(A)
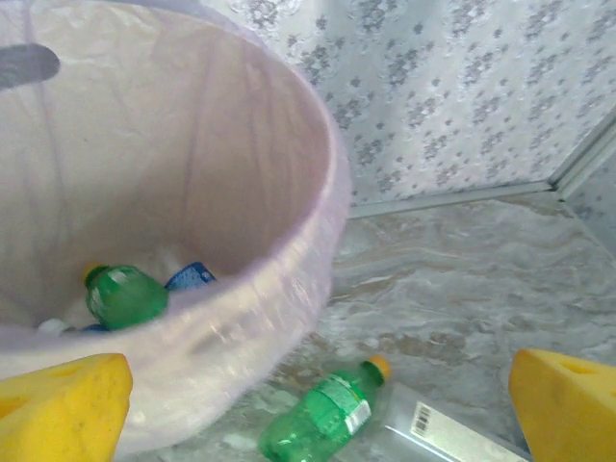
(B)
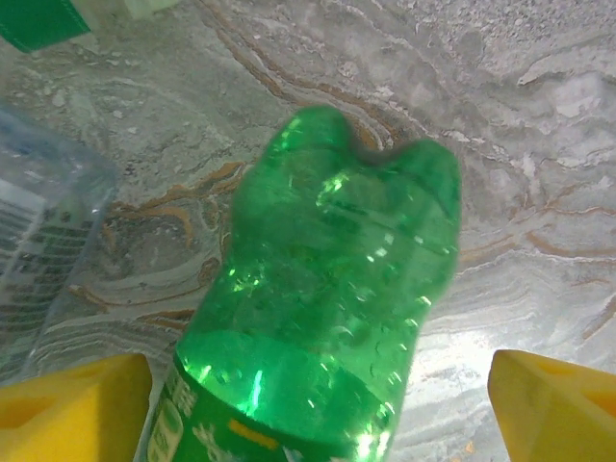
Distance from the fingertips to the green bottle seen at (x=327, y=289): 22 millimeters.
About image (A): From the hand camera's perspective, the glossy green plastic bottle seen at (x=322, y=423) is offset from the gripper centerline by 237 millimeters down.
